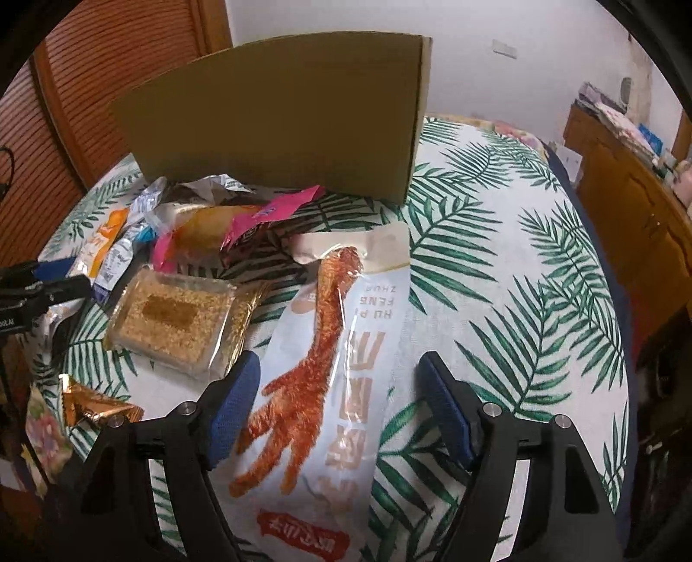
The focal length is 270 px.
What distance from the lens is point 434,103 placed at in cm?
147.8

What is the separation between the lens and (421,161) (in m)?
0.228

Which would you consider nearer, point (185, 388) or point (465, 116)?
point (185, 388)

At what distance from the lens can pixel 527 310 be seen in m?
0.132

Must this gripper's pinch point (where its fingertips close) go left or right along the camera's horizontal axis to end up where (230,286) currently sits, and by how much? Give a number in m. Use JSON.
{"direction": "left", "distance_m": 0.057}

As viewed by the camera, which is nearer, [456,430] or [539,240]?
[456,430]

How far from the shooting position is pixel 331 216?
0.183 metres

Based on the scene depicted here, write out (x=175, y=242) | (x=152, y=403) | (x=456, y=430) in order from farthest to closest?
(x=175, y=242), (x=152, y=403), (x=456, y=430)

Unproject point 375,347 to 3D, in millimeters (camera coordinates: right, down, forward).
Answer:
(17, 28, 120)

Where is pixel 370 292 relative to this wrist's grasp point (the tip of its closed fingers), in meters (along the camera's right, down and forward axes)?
(0.015, -0.034, 0.005)

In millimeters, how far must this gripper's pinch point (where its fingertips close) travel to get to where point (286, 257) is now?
73

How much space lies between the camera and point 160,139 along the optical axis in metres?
0.192

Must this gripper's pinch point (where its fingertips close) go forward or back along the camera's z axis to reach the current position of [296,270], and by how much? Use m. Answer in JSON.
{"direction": "forward", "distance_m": 0.028}

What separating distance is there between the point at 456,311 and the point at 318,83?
15.5 cm

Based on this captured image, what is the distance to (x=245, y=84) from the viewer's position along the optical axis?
13.2 centimetres

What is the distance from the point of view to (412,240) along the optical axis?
16.7cm

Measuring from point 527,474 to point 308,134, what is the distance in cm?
23.8

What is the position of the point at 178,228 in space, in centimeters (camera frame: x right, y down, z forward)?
(-10.1, -3.7, 14.4)

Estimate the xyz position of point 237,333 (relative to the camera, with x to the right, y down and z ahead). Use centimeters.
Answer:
(-4.8, 2.2, 12.0)

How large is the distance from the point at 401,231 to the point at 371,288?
5.1 cm

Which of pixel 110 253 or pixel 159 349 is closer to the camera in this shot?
pixel 159 349

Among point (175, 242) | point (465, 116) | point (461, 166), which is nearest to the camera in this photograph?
point (175, 242)

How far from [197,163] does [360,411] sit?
9.84 inches

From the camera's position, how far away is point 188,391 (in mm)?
116

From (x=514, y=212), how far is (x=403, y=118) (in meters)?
0.128

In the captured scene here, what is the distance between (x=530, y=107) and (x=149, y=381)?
226.1 cm

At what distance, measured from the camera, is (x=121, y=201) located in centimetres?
23.7
